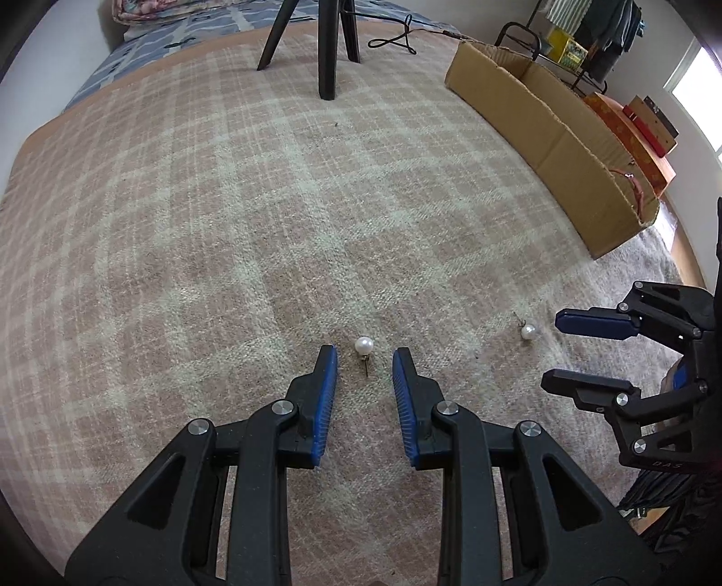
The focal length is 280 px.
- Along the viewing direction, how far away is pixel [377, 93]?
- Estimated at 220mm.
- I'd like the distance from the camera to pixel [275, 287].
- That's 132mm.
- Say whether pixel [348, 329] is located less than 250mm from the camera that shot this.
- yes
- Which lies at the greater depth: pixel [557, 289] or pixel [347, 364]?
- Pixel [557, 289], I'd say.
- Please determine how far apart pixel [347, 364] and pixel [348, 329] are.
- About 17mm.
- Which is more close to camera, pixel [496, 300] or pixel [409, 486]?
- It looks like pixel [409, 486] is nearer.
